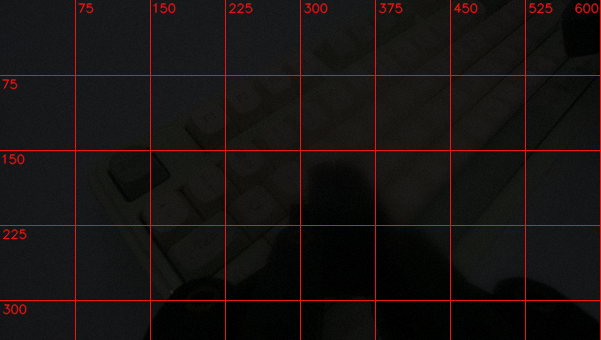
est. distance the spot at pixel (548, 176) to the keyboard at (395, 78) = 0.105 meters.
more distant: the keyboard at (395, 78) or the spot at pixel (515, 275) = The keyboard at (395, 78).
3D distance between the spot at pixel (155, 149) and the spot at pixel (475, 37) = 0.199 meters.
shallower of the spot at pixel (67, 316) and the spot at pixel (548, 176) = The spot at pixel (67, 316).
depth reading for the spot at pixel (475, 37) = 0.193 meters.
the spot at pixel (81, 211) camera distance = 0.154 meters.
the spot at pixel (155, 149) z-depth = 0.139 meters.
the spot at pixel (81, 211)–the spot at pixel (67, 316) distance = 0.050 meters.
